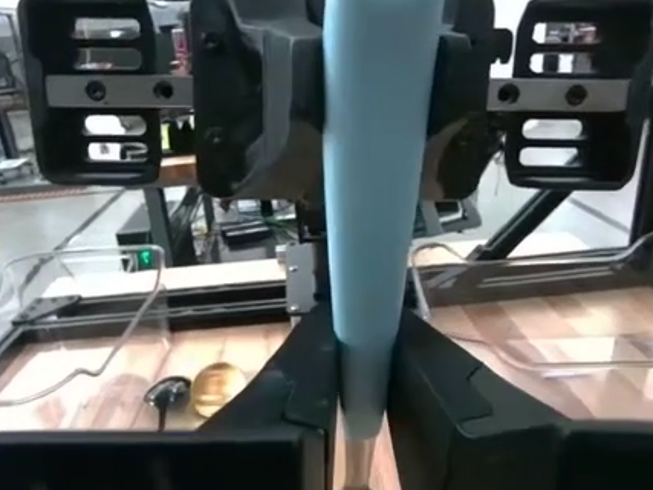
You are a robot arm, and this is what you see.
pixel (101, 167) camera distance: 16.4 cm
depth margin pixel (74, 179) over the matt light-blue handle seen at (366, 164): 9.5 cm
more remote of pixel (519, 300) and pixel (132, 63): pixel (519, 300)
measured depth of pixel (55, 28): 14.5 cm
